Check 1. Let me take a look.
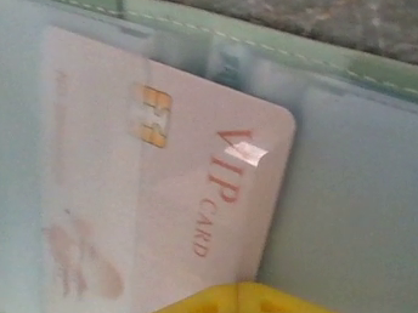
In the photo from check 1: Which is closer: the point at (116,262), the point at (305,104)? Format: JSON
{"value": "point at (305,104)"}

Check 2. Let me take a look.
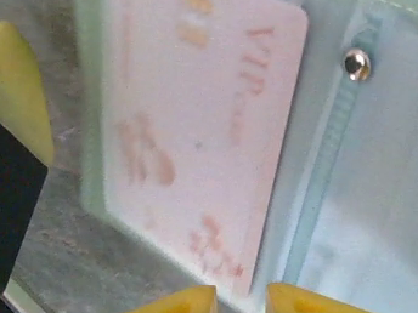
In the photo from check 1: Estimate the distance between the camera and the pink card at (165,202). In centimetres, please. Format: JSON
{"value_cm": 10.2}

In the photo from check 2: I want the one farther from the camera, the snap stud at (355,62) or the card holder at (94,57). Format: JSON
{"value": "card holder"}

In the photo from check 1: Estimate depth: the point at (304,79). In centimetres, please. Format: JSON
{"value_cm": 8.0}

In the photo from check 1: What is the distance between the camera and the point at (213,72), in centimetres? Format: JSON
{"value_cm": 8.6}

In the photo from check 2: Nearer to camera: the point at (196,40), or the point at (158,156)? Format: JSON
{"value": "point at (196,40)"}

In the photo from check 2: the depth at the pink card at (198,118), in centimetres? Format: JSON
{"value_cm": 12.9}

